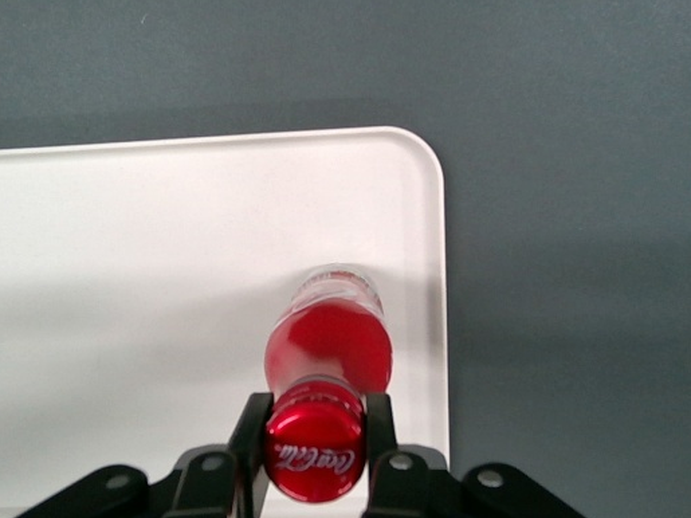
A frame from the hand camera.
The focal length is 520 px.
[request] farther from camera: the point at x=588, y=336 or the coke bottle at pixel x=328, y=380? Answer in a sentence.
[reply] The point at x=588, y=336 is further away.
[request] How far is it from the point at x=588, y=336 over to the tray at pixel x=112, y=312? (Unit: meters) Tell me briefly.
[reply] Estimated: 0.310 metres.
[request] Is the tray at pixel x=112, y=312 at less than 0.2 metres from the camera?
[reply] No
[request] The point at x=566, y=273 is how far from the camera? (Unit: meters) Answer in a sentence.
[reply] It's 0.328 metres away.
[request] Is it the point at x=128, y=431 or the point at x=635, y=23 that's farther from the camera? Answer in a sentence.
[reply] The point at x=128, y=431 is farther.
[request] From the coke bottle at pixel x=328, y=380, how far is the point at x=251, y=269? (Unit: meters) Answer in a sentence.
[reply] My estimate is 0.193 metres.
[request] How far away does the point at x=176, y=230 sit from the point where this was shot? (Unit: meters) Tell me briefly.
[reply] Close to 0.324 metres.
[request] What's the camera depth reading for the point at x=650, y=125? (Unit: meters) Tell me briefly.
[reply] 0.308 metres or so.
